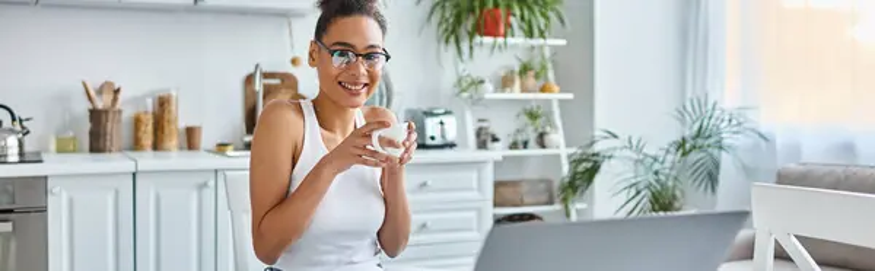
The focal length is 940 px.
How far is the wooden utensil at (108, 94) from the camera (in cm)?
380.9
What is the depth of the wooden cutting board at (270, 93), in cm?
409.8
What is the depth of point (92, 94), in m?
3.720
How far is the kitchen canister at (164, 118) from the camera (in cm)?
387.9
